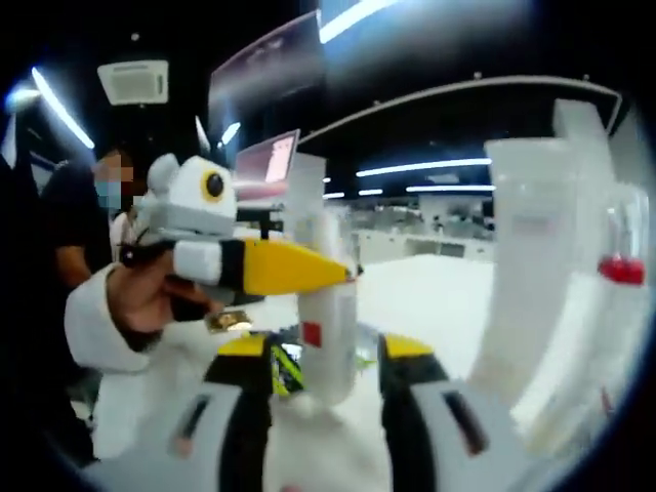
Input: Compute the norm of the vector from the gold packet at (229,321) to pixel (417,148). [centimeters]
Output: ~483.0cm
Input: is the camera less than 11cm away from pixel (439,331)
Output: No.
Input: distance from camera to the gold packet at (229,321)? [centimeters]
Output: About 27.0cm.
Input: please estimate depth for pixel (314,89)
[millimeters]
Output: That's 511mm.
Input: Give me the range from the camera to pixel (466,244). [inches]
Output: Its depth is about 81.0in.
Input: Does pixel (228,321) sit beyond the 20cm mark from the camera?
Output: Yes.
